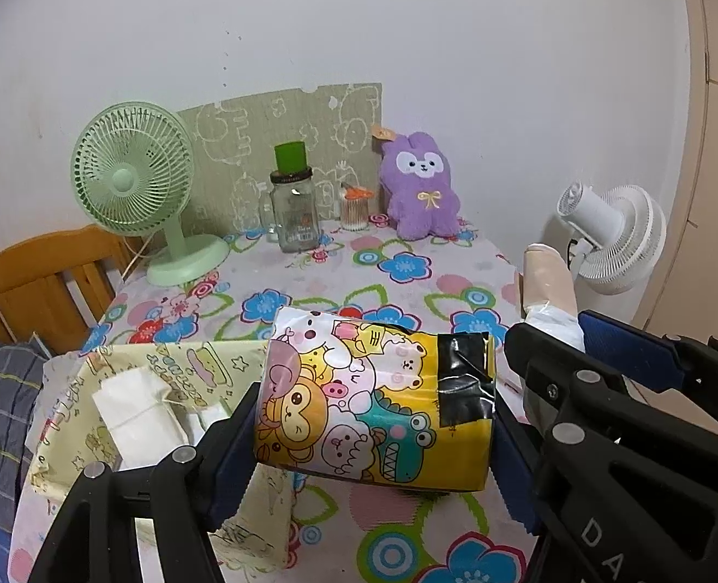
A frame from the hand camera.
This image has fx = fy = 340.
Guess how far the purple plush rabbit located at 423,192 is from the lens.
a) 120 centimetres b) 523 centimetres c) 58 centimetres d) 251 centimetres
c)

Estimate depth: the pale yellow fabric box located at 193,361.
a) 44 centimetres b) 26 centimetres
b)

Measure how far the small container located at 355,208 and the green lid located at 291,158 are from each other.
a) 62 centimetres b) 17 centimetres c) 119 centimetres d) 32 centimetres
b)

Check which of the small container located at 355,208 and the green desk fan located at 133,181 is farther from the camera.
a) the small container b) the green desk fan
a)

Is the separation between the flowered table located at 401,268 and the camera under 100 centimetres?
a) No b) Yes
b)

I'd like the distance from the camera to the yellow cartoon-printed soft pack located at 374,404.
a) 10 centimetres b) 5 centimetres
a)

